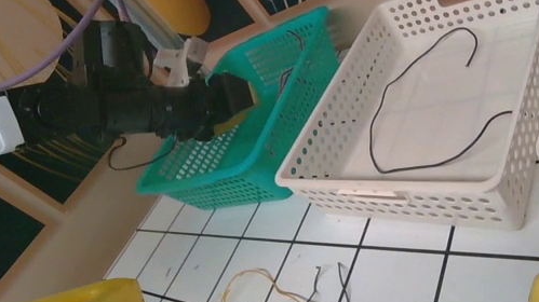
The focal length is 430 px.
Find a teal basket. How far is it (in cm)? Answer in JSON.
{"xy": [229, 169], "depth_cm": 50.9}
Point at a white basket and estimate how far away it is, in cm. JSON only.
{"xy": [514, 10], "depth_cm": 54.0}
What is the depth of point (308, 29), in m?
0.728
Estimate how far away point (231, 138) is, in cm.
77.6
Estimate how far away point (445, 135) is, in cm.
48.9
